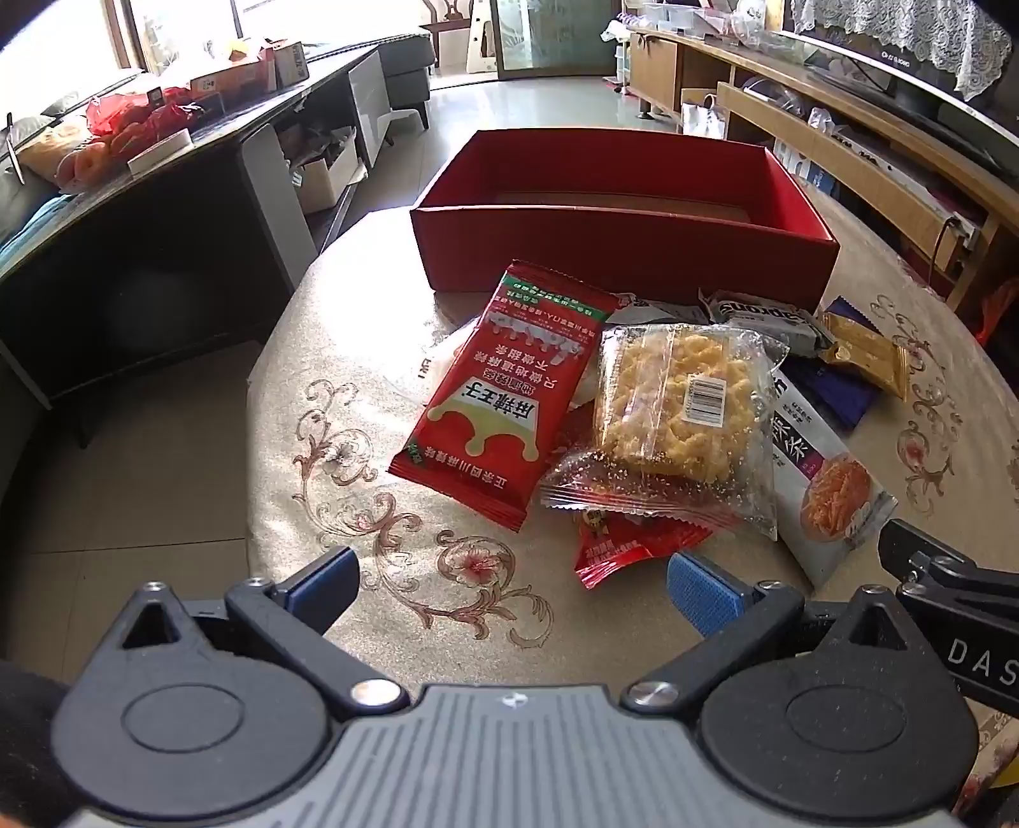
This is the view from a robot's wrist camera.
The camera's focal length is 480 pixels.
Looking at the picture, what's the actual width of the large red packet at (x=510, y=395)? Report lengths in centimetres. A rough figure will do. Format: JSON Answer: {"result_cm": 6}
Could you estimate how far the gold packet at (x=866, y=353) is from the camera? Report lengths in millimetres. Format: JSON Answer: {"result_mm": 231}
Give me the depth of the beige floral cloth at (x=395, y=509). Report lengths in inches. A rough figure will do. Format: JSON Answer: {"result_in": 9}
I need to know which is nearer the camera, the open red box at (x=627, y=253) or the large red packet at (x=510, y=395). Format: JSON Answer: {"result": "large red packet"}
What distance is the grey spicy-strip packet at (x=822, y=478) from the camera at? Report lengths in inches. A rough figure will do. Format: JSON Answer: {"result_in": 7}
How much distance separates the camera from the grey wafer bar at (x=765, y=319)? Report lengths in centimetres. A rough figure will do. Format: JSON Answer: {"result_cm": 24}
